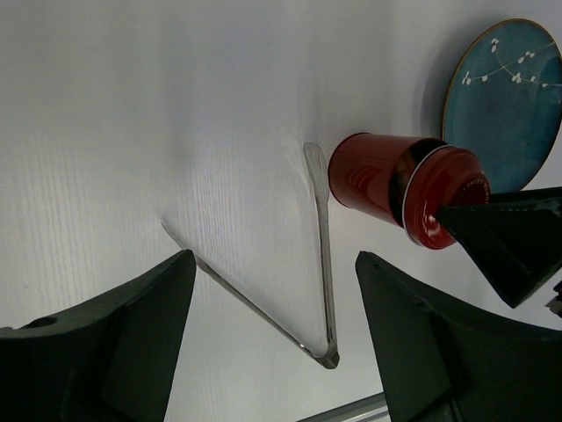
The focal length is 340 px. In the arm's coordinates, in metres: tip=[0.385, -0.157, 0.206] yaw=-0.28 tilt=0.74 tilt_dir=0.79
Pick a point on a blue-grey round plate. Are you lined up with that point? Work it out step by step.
Blue-grey round plate: pixel (502, 112)
Going straight down, the gripper lands at: (198, 190)
Offset right in the image ~ 0.389 m
Offset up in the image ~ 0.084 m
Image right, in the arm's axes = (cos(yaw), sin(yaw)) = (cos(-0.28), sin(-0.28)) = (0.961, -0.276)
Image up, in the arm's axes = (-sin(yaw), cos(yaw)) = (0.276, 0.961)
Move = offset right * image right + offset up * image up = 0.389 * (0.961, -0.276) + 0.084 * (0.276, 0.961) = (0.397, -0.027) m
New position = tip + move = (0.385, -0.157) + (0.397, -0.027) = (0.782, -0.184) m
Length of the move = sqrt(0.397**2 + (-0.027)**2) = 0.398 m
Lined up (within 0.02 m)? 0.398 >= 0.02, so no
